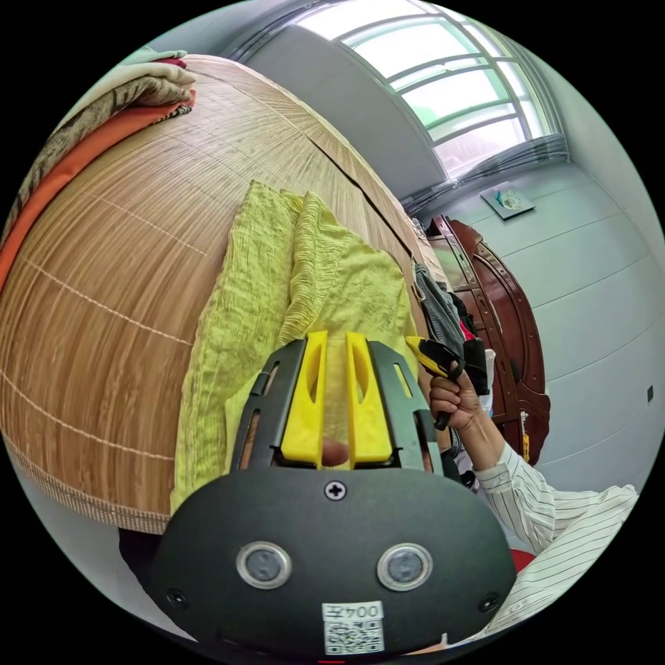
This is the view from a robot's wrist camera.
### Estimate how far from the lens the spot at pixel 451,386 is.
Options: 57 centimeters | 27 centimeters
27 centimeters

### Of the spot at pixel 503,353 and the spot at pixel 340,214, which one is farther from the camera?
Options: the spot at pixel 340,214 | the spot at pixel 503,353
the spot at pixel 503,353

### Is the spot at pixel 215,213 nearer to the point the photo was taken from than the spot at pixel 293,415?
Options: Yes | No
No

### distance camera the spot at pixel 450,190
Options: 126 centimeters | 184 centimeters
184 centimeters

